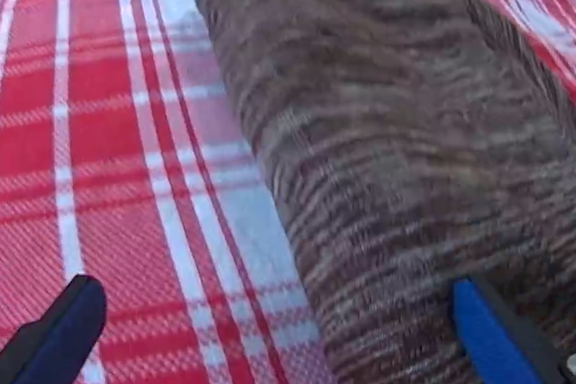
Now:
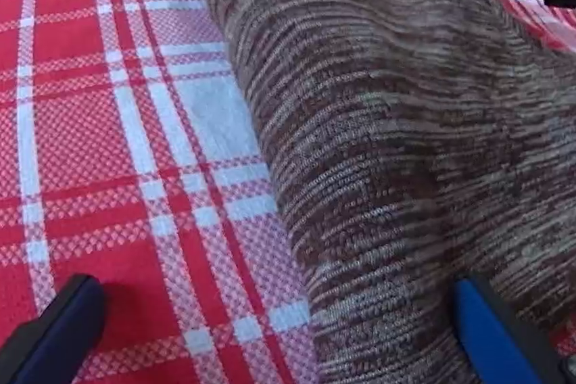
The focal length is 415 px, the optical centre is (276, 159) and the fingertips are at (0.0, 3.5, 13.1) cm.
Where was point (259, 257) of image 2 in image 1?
out of view
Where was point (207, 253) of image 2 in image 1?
[255, 381]
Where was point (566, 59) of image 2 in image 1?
out of view
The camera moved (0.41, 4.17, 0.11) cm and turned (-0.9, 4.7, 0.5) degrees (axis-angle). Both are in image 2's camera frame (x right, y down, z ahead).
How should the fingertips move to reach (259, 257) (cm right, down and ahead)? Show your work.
Match in image 1: out of view, so can't triangulate
Depth by eye ≈ 12.0 cm
Right of the camera = (x - centre x) * depth / focal length = (259 - 276) * 12.0 / 415 = -0.5 cm
Down from the camera = (y - centre y) * depth / focal length = (257 - 159) * 12.0 / 415 = 2.8 cm
From the fingertips = (right, down, depth) - fingertips = (-0.5, 2.8, 12.0) - (0.0, 3.5, 13.1) = (-0.5, -0.7, -1.1) cm
Between the fingers? yes
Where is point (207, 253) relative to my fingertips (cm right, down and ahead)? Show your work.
Match in image 1: (255, 381)
Lens distortion: too large to triangulate
Depth by eye ≈ 11.8 cm
Right of the camera = (x - centre x) * depth / focal length = (207 - 276) * 11.8 / 415 = -2.0 cm
Down from the camera = (y - centre y) * depth / focal length = (253 - 159) * 11.8 / 415 = 2.7 cm
From the fingertips = (right, down, depth) - fingertips = (-2.0, 2.7, 11.8) - (0.0, 3.5, 13.1) = (-2.0, -0.8, -1.3) cm
Between the fingers? maybe
